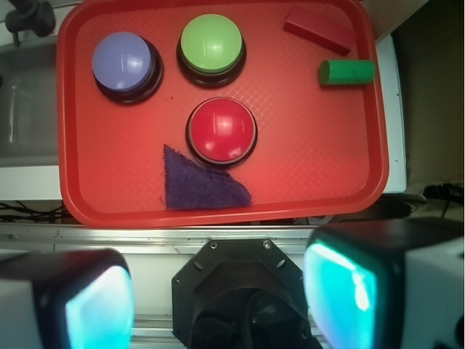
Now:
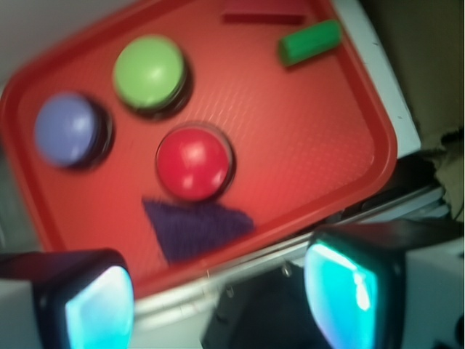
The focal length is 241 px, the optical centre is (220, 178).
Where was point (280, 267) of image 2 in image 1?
[262, 239]
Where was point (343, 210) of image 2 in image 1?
[325, 216]
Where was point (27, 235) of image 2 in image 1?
[45, 141]
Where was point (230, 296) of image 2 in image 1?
[212, 250]
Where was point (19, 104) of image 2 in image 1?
[83, 26]
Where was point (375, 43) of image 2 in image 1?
[397, 94]
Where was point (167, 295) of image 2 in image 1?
[155, 235]
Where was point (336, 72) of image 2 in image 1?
[359, 105]
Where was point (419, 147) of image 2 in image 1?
[403, 190]
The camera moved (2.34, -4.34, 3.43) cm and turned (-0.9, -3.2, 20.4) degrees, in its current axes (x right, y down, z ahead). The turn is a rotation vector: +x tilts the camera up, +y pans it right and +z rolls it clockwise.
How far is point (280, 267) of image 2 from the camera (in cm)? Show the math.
Same point in image 1: (262, 239)
Lens distortion: small
With the camera's turn undone = (262, 239) rotated by (0.9, 3.2, -20.4) degrees = (294, 215)
Parallax in y = 215 - 267 = -52 px
Pixels from centre = 215 - 178 = 37 px
Depth = (focal length × move down - pixels from centre × move ahead) / parallax = (241 × (-4.34) - 37 × 3.43) / (-52) = (-1045.94 - 126.91) / (-52) = -1172.85 / (-52) = 22.6 cm
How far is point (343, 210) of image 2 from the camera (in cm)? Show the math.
Same point in image 1: (325, 216)
Lens distortion: small
With the camera's turn undone = (325, 216) rotated by (0.9, 3.2, -20.4) degrees = (347, 171)
Parallax in y = 171 - 210 = -39 px
Pixels from centre = 171 - 178 = -7 px
Depth = (focal length × move down - pixels from centre × move ahead) / parallax = (241 × (-4.34) - (-7) × 3.43) / (-39) = (-1045.94 - (-24.01)) / (-39) = -1021.93 / (-39) = 26.2 cm
